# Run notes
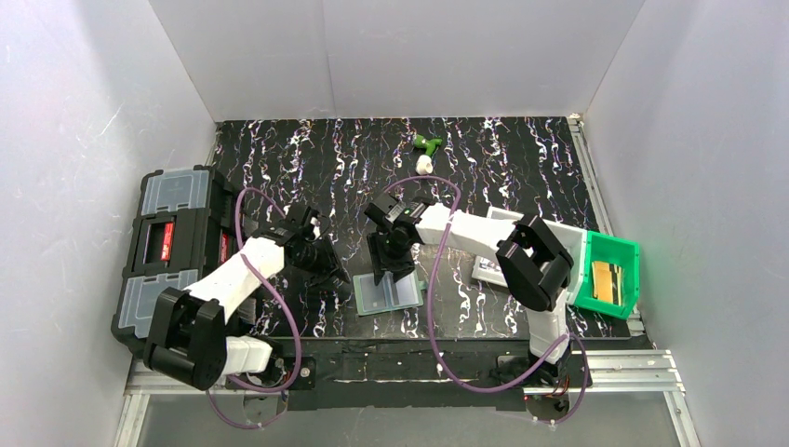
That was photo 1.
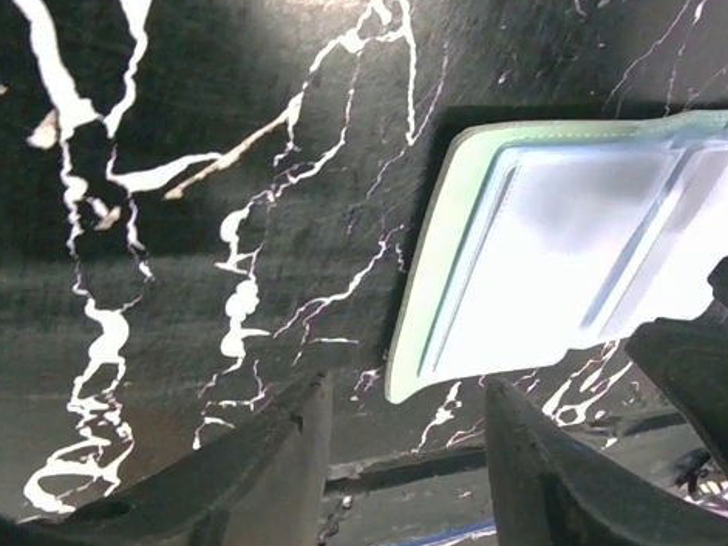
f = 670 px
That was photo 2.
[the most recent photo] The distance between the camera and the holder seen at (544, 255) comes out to 20.3 centimetres.
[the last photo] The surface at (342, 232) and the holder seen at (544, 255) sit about 6.7 centimetres from each other.
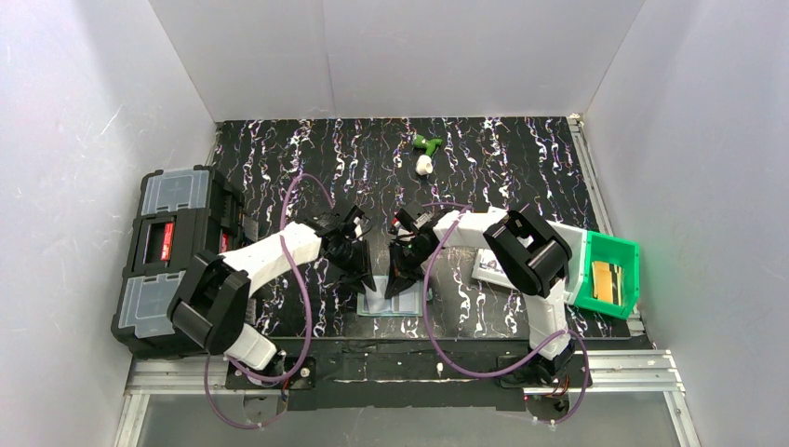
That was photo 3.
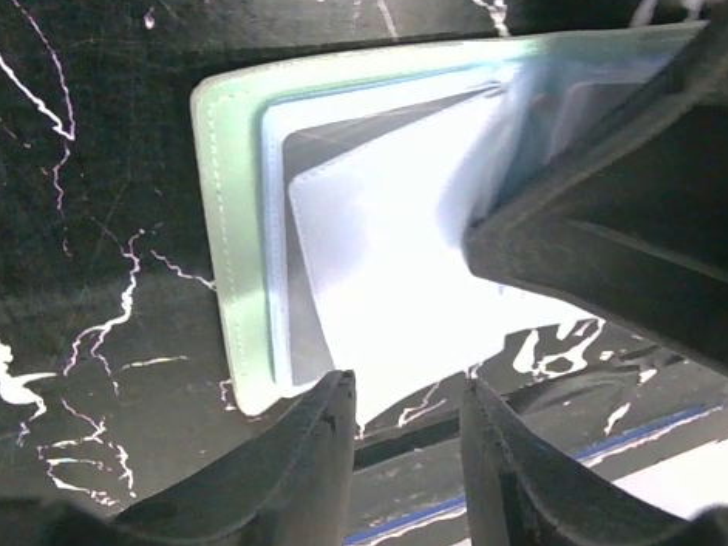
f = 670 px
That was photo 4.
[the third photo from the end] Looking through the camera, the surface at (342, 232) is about 17.7 centimetres away.
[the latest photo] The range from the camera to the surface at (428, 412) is 25.3 centimetres.
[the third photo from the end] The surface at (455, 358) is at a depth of 22.5 centimetres.
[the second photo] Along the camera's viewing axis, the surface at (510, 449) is 10.1 centimetres out.
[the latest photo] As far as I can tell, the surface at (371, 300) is 18.8 centimetres from the camera.
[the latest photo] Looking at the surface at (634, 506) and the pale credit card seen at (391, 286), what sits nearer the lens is the surface at (634, 506).
